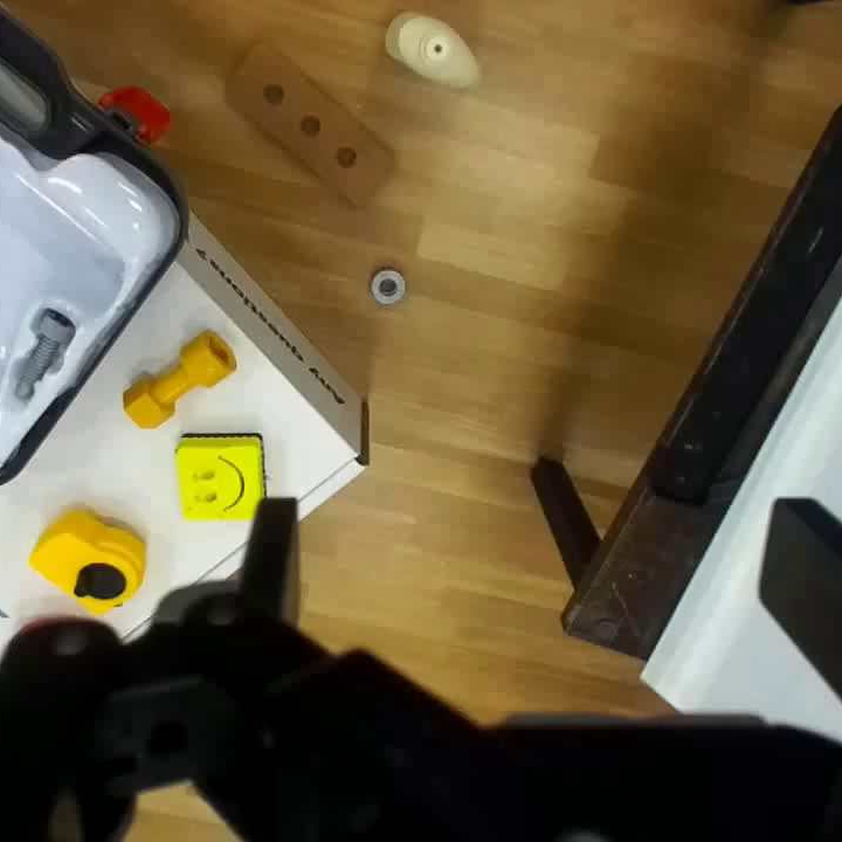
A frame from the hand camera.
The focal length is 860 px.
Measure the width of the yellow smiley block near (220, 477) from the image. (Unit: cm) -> 5.3 centimeters, roughly.
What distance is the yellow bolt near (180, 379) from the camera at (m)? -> 0.504 meters.
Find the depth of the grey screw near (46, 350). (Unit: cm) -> 48.1 centimeters from the camera.
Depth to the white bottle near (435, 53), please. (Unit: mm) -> About 473 millimeters.
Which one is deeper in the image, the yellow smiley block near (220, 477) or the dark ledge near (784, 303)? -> The yellow smiley block, I'd say.
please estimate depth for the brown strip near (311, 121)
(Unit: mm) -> Approximately 567 millimeters.
